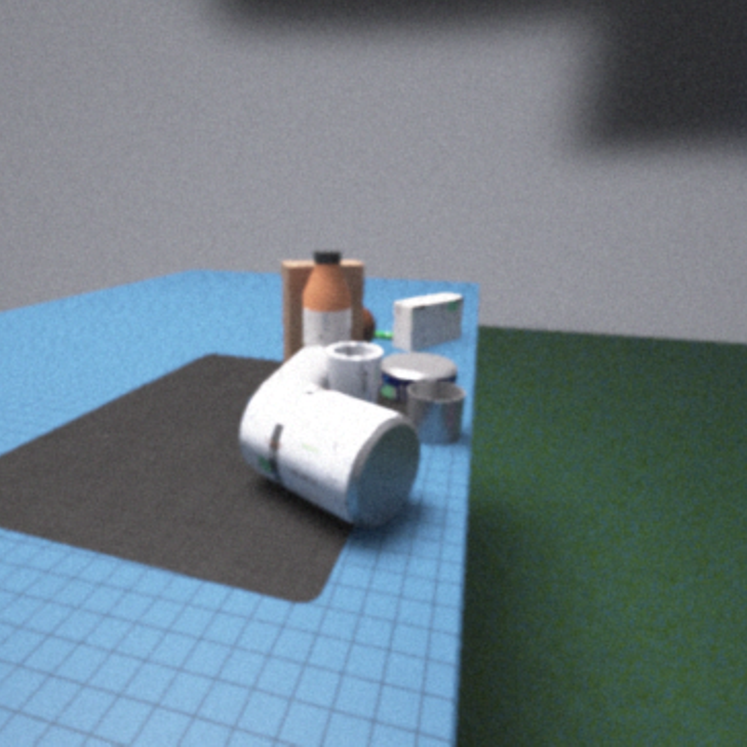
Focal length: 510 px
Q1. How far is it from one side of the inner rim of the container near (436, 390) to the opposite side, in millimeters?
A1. 47 millimeters

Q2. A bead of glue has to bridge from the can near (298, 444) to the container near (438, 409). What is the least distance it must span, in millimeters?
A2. 75 millimeters

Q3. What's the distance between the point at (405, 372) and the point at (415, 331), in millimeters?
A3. 206 millimeters

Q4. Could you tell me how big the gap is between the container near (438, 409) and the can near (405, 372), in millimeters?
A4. 39 millimeters

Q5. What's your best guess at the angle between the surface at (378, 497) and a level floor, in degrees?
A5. 90 degrees

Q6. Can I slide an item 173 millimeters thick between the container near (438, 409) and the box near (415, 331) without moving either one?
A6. yes

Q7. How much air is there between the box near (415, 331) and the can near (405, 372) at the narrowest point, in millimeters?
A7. 119 millimeters

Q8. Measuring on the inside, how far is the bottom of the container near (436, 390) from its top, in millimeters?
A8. 40 millimeters

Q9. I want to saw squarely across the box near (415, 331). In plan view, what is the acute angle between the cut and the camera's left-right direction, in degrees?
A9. 45 degrees

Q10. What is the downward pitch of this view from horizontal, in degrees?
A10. 19 degrees

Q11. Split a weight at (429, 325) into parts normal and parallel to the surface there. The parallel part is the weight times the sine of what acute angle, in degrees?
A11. 90 degrees

